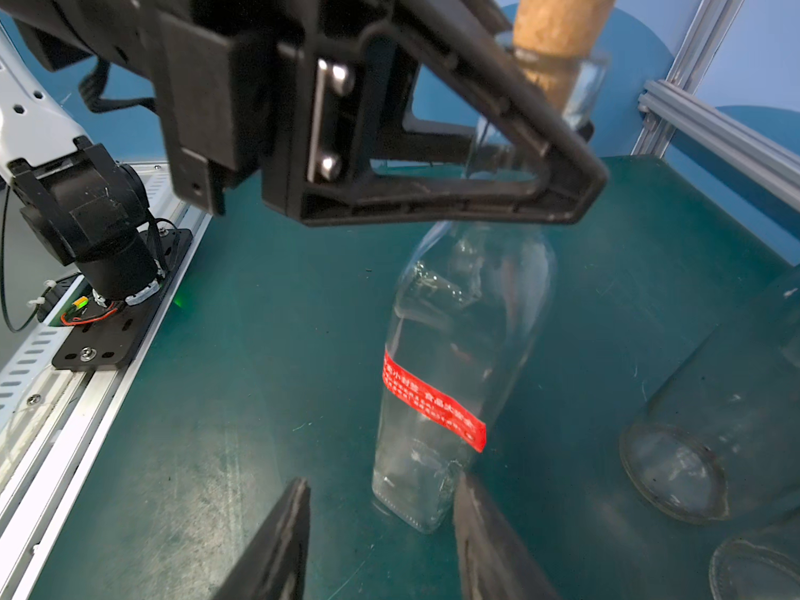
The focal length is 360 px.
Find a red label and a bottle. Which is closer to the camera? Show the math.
Red label: at (412, 390), depth ~ 15.0 cm
Bottle: at (479, 273), depth ~ 11.6 cm
Compare the depths: 11.6 < 15.0
Closer to the camera: bottle
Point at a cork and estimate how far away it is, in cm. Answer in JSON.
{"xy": [557, 27], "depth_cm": 8.2}
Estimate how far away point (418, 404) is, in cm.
15.3
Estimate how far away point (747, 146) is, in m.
0.449
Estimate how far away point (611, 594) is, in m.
0.227
